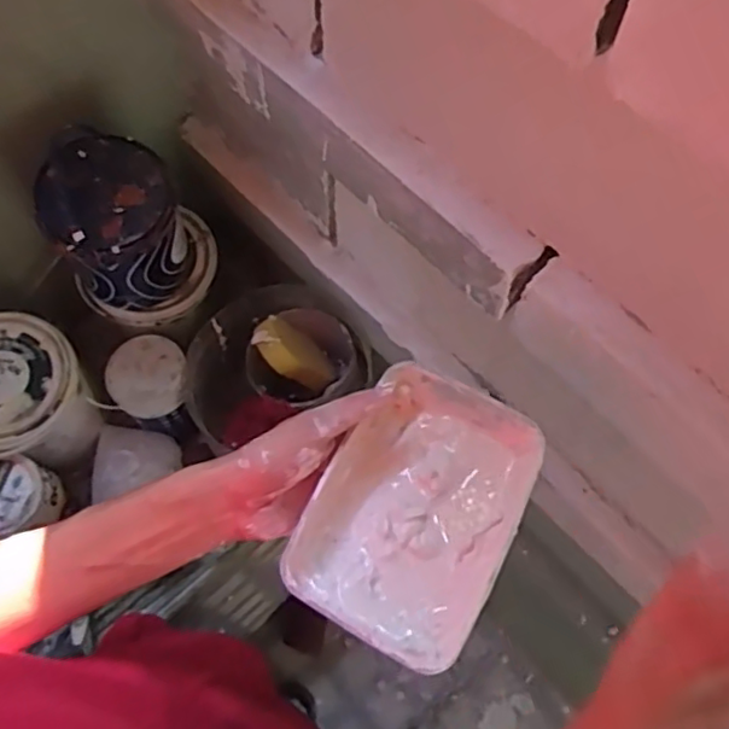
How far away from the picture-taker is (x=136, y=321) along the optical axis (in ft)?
3.10

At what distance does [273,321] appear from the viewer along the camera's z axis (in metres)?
0.93

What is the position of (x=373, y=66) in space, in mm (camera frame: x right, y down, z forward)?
(8, -257, 622)

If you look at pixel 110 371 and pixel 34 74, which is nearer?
pixel 34 74

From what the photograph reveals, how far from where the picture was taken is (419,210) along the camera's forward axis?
2.015ft

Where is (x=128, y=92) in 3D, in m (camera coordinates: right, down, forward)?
(-0.280, -0.323, 0.856)

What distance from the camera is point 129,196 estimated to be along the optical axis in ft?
2.62

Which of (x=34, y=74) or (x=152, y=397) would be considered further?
(x=152, y=397)

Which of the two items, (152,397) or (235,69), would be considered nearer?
(235,69)

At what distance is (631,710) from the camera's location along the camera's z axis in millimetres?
282

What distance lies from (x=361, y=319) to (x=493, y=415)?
0.42 metres

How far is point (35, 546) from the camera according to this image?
1.406 ft

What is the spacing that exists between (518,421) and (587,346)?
4.70 inches

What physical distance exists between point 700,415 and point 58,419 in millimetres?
724

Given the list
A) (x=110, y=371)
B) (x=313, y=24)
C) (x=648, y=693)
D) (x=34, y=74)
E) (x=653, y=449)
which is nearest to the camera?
(x=648, y=693)

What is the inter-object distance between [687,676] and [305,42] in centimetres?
59.8

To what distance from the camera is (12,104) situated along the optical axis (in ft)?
2.65

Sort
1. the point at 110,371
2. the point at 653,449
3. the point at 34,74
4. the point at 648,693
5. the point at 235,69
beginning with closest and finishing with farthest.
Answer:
the point at 648,693 → the point at 653,449 → the point at 235,69 → the point at 34,74 → the point at 110,371

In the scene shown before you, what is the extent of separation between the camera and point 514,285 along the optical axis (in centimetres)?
59.7

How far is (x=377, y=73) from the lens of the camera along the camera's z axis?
621 mm

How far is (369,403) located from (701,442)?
0.822 feet

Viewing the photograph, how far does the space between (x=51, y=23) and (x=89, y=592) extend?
62.5 centimetres

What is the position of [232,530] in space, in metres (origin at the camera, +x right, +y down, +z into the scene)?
(-0.081, 0.102, 0.440)
